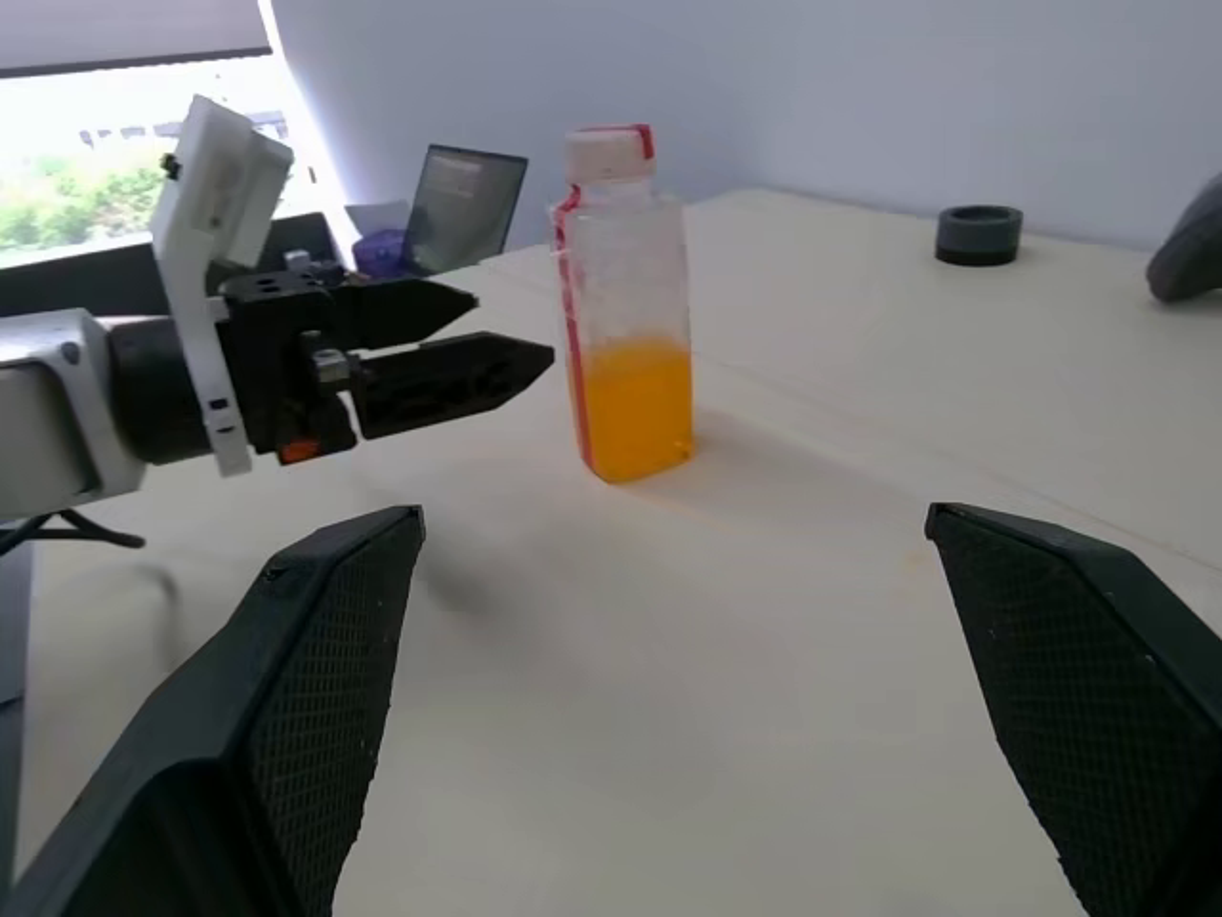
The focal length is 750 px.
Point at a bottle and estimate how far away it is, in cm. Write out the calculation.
Pixel: (621, 253)
Edge pixels: (608, 128), (643, 476)
Span in pixels = sqrt((643 - 608)^2 + (476 - 128)^2) = 350 px
Physical span: about 15.8 cm
Distance = focal length * physical span / span in pixels = 750 * 15.8 / 350 = 33.9 cm
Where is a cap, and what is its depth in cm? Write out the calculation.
Pixel: (600, 153)
Edge pixels: (565, 157), (653, 149)
Span in pixels = sqrt((653 - 565)^2 + (157 - 149)^2) = 88 px
Physical span: about 3.5 cm
Distance = focal length * physical span / span in pixels = 750 * 3.5 / 88 = 29.8 cm
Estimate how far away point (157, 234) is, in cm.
20.9
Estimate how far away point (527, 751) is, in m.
0.238
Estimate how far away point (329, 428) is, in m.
0.254
